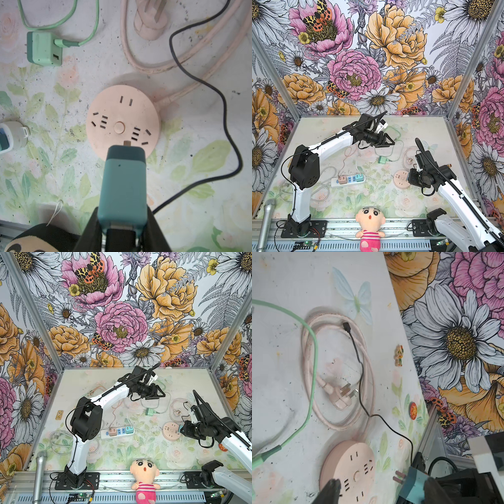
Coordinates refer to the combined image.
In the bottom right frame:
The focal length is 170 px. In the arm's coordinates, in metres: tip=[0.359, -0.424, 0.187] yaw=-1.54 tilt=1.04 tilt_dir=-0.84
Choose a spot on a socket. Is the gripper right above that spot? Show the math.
Socket: at (353, 480)
Spot straight below the gripper: (268, 453)
Offset right in the image: about 0.120 m
Offset up in the image: about -0.057 m
Image right, in the arm's axes = (cos(yaw), sin(yaw)) = (cos(-1.54), sin(-1.54)) = (0.031, -1.000)
Image up, in the arm's axes = (-sin(yaw), cos(yaw)) = (1.000, 0.031)
Move = offset right * image right + offset up * image up = 0.120 * (0.031, -1.000) + (-0.057) * (1.000, 0.031) = (-0.053, -0.122) m
Target = tip + move = (0.359, -0.424) + (-0.053, -0.122) = (0.306, -0.546) m
Distance to move = sqrt((-0.053)^2 + (-0.122)^2) = 0.133 m
Lined up (within 0.02 m)? 0.133 >= 0.02, so no
